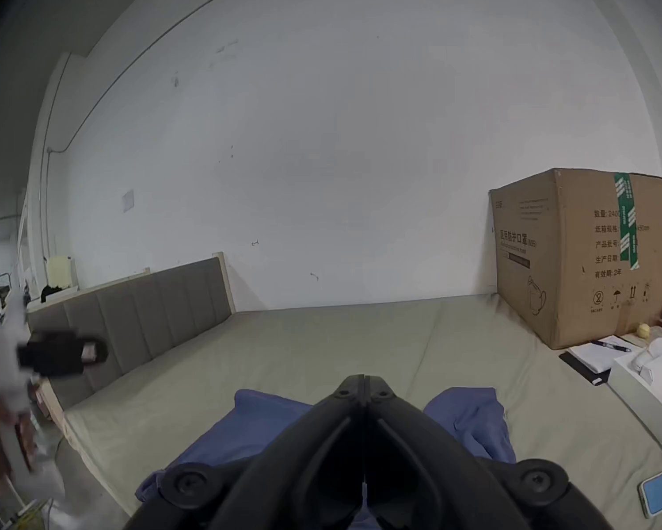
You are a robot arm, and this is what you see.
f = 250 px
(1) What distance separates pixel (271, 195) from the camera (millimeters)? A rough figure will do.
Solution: 1338mm
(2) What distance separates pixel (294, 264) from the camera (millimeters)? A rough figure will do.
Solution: 1366mm
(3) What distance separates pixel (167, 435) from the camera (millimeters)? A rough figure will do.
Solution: 430mm
